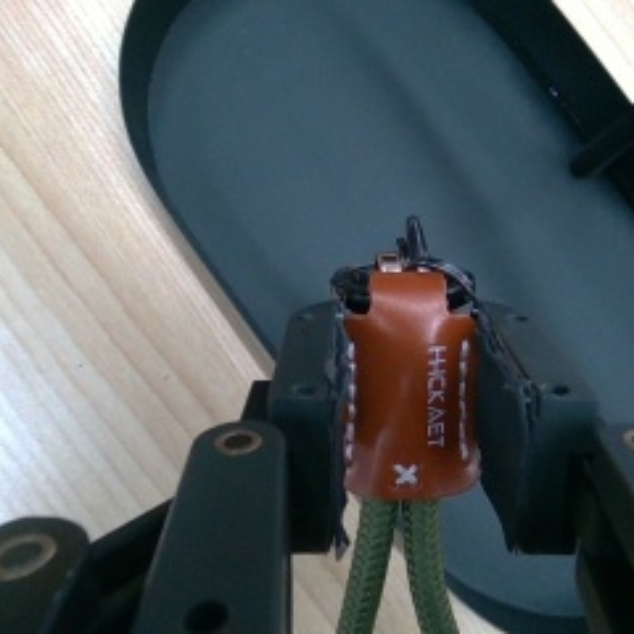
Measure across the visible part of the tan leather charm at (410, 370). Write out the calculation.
Real size ≈ 3.7 cm
Opposite edges: (410, 273), (410, 497)
Size in pixels = 497 - 273 = 224 px
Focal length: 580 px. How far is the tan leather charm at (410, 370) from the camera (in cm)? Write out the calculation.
Depth = focal length · real size / size in pixels = 580 · 3.7 / 224 = 9.6 cm
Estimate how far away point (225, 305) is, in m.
0.216
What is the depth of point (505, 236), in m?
0.226
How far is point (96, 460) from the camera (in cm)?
20.6
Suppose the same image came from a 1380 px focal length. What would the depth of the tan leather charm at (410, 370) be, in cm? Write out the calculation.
Depth = focal length · real size / size in pixels = 1380 · 3.7 / 224 = 22.8 cm
